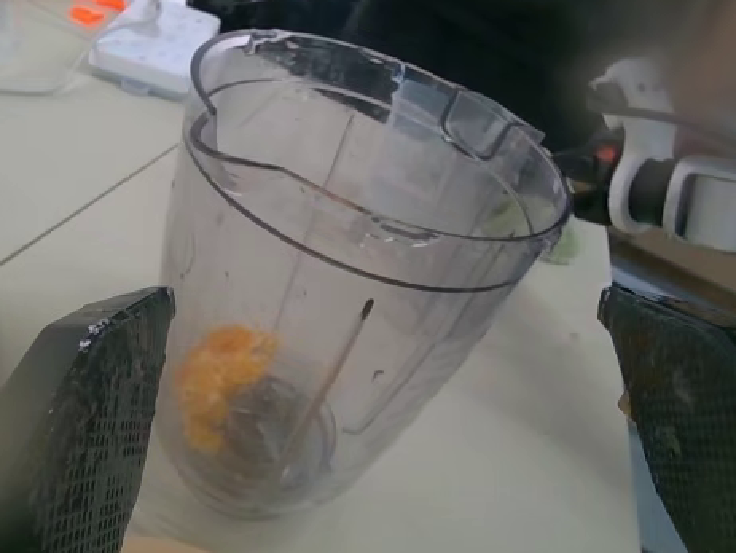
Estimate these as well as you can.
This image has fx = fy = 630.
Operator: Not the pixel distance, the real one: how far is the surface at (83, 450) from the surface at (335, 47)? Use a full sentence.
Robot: The actual distance between the surface at (83, 450) and the surface at (335, 47) is close to 207mm.
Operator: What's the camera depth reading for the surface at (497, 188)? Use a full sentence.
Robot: Relative to the camera, the surface at (497, 188) sits at a depth of 242mm.
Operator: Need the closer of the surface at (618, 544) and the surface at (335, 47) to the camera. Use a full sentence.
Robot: The nearer to the camera, of the surface at (618, 544) and the surface at (335, 47), is the surface at (335, 47).
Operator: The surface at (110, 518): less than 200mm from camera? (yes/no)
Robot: yes
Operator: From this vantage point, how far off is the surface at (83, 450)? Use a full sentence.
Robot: The range from the camera to the surface at (83, 450) is 63mm.
